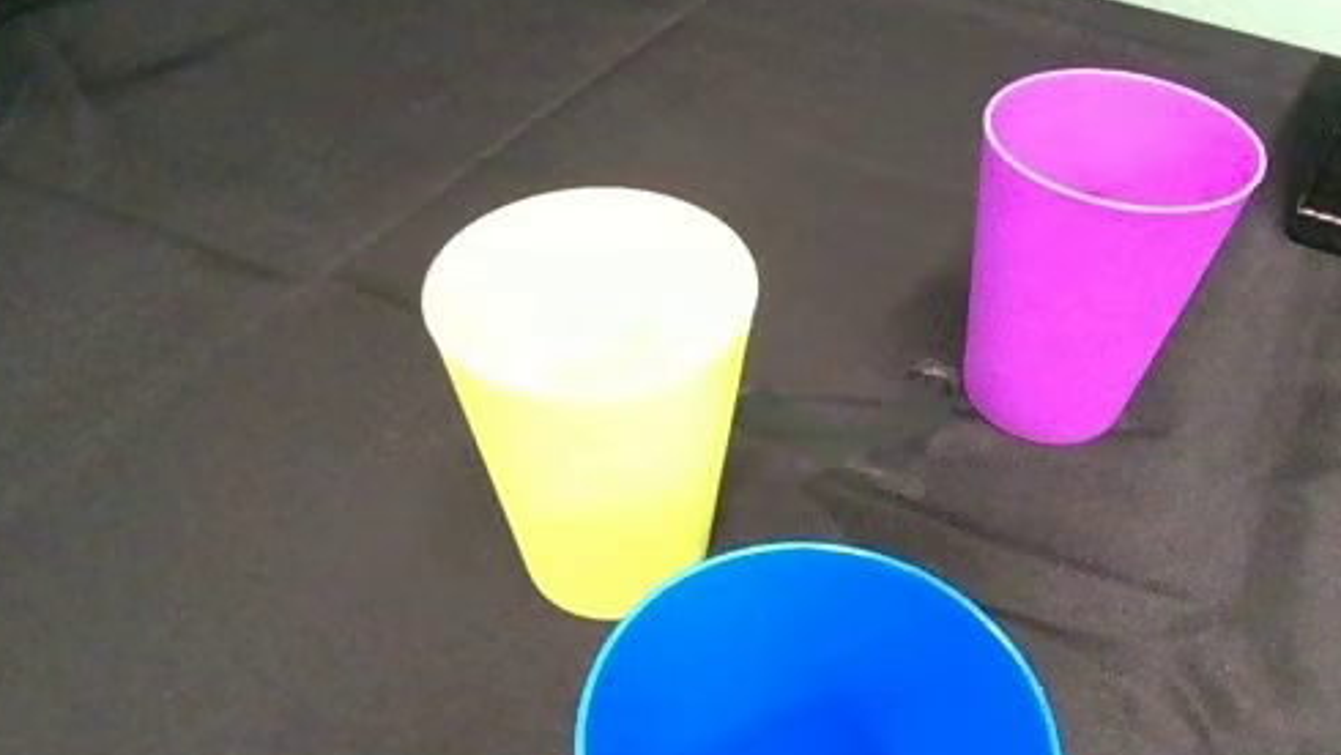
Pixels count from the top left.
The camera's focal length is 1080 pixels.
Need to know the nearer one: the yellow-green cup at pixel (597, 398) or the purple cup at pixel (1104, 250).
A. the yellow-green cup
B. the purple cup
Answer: A.
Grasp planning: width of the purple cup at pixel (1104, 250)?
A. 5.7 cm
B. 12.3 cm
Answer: A.
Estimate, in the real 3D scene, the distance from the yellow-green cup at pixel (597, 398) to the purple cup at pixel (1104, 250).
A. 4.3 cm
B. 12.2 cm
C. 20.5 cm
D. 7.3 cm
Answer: B.
